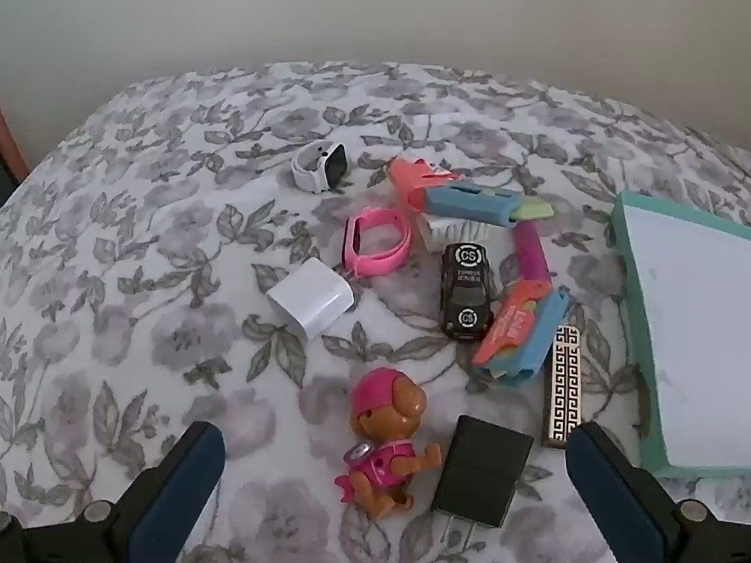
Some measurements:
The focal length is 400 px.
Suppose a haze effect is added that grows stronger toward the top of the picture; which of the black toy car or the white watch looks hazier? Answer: the white watch
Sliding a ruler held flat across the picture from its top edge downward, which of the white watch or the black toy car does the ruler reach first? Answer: the white watch
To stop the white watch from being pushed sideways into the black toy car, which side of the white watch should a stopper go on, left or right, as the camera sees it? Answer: right
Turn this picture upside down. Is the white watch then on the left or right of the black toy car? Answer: right
